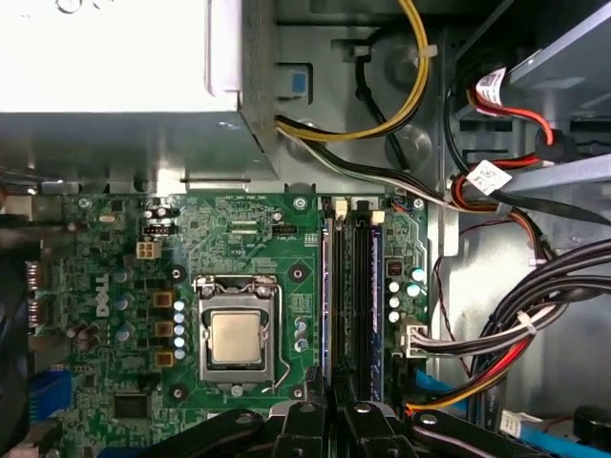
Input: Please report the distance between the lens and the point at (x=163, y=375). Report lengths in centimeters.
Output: 23.6 centimeters
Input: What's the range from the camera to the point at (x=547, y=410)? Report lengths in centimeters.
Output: 25.5 centimeters
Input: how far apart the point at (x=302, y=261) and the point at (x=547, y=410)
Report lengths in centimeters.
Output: 19.8 centimeters
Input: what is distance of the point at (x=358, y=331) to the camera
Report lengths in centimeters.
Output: 22.9 centimeters
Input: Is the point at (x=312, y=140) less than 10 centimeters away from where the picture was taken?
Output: no
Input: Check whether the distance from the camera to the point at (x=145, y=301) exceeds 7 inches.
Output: yes
